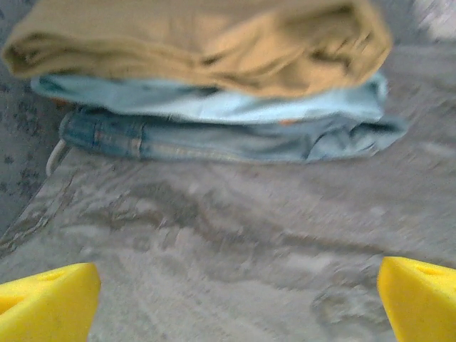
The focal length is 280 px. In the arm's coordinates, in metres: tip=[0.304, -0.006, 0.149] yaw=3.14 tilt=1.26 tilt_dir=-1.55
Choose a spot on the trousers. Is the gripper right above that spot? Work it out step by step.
Trousers: pixel (199, 39)
Where the gripper would land: below the picture
Gap right in the picture ~ -0.028 m
Gap up in the picture ~ 0.204 m
Picture right, in the arm's axes = (cos(yaw), sin(yaw)) = (cos(3.14), sin(3.14)) = (-1.000, 0.002)
Picture up, in the arm's axes = (-sin(yaw), cos(yaw)) = (-0.002, -1.000)
Move = gap right * picture right + gap up * picture up = -0.028 * (-1.000, 0.002) + 0.204 * (-0.002, -1.000) = (0.028, -0.204) m
New position = tip + move = (0.304, -0.006) + (0.028, -0.204) = (0.332, -0.210) m
Length of the move = sqrt(0.028**2 + (-0.204)**2) = 0.206 m
Lined up (within 0.02 m)? 0.206 >= 0.02, so no
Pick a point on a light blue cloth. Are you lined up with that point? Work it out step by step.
Light blue cloth: pixel (214, 103)
Where the gripper would land: below the picture
Gap right in the picture ~ -0.022 m
Gap up in the picture ~ 0.196 m
Picture right, in the arm's axes = (cos(yaw), sin(yaw)) = (cos(3.14), sin(3.14)) = (-1.000, 0.002)
Picture up, in the arm's axes = (-sin(yaw), cos(yaw)) = (-0.002, -1.000)
Move = gap right * picture right + gap up * picture up = -0.022 * (-1.000, 0.002) + 0.196 * (-0.002, -1.000) = (0.022, -0.196) m
New position = tip + move = (0.304, -0.006) + (0.022, -0.196) = (0.326, -0.202) m
Length of the move = sqrt(0.022**2 + (-0.196)**2) = 0.197 m
Lined up (within 0.02 m)? 0.197 >= 0.02, so no
